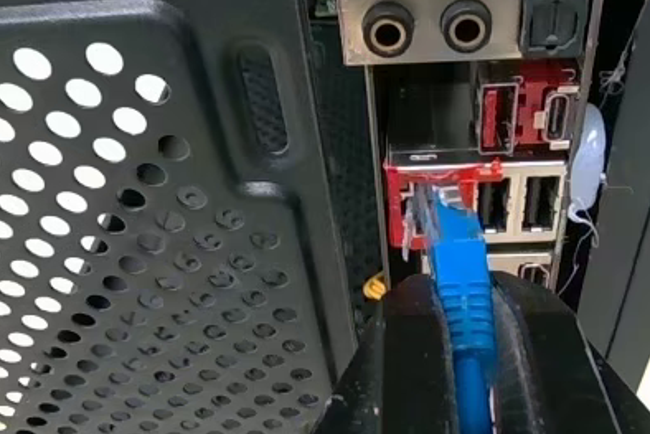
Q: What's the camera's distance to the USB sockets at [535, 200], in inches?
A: Its depth is about 4.7 in.
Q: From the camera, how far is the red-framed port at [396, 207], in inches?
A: 4.7 in or so.
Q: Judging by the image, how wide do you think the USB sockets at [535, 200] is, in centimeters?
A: 1.5 cm, roughly.
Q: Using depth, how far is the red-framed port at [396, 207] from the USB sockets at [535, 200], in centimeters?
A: Approximately 2.6 cm.
